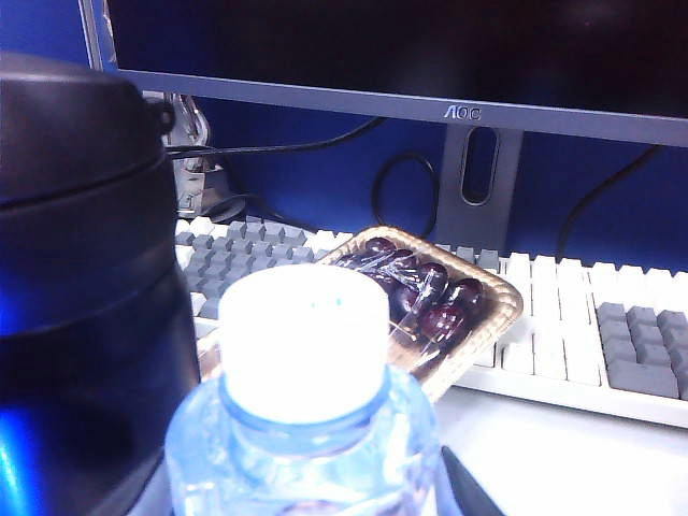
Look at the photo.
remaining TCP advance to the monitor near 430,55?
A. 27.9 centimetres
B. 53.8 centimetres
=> A. 27.9 centimetres
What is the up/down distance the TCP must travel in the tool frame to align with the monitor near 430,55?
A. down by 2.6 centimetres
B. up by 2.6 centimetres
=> B. up by 2.6 centimetres
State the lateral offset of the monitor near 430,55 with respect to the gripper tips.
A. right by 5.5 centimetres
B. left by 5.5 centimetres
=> A. right by 5.5 centimetres
